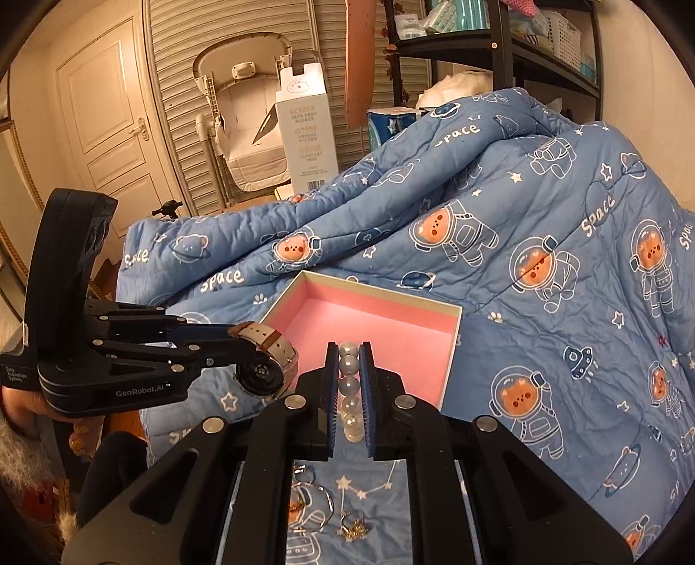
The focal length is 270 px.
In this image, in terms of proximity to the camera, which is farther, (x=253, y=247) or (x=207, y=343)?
(x=253, y=247)

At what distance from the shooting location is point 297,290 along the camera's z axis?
33.4 cm

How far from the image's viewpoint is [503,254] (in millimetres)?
299

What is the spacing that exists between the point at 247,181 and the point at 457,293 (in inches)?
43.45

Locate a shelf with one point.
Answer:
(521,48)

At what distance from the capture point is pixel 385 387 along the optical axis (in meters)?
0.09

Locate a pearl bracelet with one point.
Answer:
(349, 391)

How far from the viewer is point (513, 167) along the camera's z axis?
0.865 ft

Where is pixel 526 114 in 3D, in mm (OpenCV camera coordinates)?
(339, -315, 346)

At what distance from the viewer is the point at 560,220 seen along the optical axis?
24.3 centimetres

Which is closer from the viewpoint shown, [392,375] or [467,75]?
[392,375]

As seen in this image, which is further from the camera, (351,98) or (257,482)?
(351,98)

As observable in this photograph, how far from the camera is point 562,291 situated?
26.4cm

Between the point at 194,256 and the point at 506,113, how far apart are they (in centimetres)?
54.7

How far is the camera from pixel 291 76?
1.493 feet

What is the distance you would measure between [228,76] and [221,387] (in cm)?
132.3

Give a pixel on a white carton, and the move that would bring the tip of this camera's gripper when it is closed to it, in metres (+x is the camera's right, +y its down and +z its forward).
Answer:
(306,131), offset (-0.089, -0.366, 0.391)

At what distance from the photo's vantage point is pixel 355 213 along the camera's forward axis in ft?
1.18

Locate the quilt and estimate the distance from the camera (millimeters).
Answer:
(542, 261), 272 millimeters

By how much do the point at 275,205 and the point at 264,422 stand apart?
394 millimetres

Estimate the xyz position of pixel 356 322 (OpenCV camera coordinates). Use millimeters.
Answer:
(12, 52, 330)
